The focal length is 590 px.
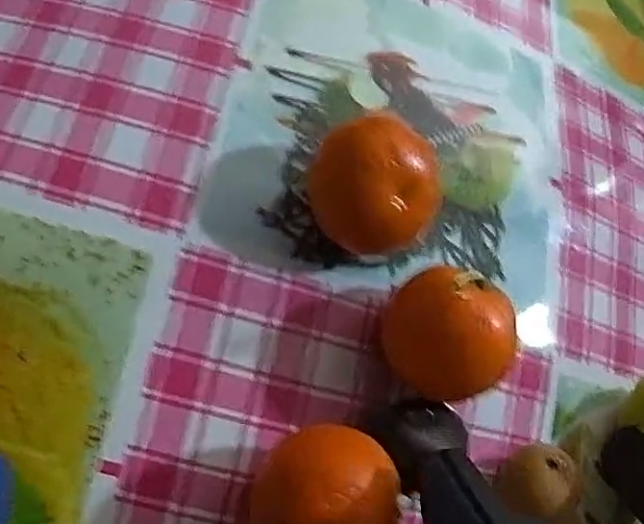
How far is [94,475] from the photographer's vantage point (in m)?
0.126

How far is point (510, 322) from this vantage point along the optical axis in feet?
0.468

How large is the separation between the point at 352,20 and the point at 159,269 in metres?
0.111

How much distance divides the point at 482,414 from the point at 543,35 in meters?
0.160

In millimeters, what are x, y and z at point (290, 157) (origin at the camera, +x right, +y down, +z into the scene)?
(-9, -30, 169)

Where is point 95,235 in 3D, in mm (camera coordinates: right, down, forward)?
(-58, -7, 143)

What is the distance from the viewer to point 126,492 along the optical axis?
0.419 feet

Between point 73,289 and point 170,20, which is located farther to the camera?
point 170,20

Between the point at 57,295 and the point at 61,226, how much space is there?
0.061 ft

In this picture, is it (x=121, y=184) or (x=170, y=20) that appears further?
(x=170, y=20)

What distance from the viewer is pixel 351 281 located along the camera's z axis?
0.164 meters

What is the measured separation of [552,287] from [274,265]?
97 millimetres

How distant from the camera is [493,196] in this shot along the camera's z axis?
19.1 cm

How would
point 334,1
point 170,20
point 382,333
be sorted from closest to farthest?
point 382,333, point 170,20, point 334,1

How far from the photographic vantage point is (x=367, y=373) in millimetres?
158

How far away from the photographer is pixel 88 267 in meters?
0.140

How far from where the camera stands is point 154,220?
0.491 ft

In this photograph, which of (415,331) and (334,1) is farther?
(334,1)

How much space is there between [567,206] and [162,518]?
0.168 meters

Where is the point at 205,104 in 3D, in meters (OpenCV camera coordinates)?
(-0.033, -0.046, 0.165)

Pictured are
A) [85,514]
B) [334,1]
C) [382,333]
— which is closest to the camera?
[85,514]

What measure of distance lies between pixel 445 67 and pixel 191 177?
10.3 cm

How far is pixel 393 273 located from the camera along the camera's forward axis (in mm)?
170
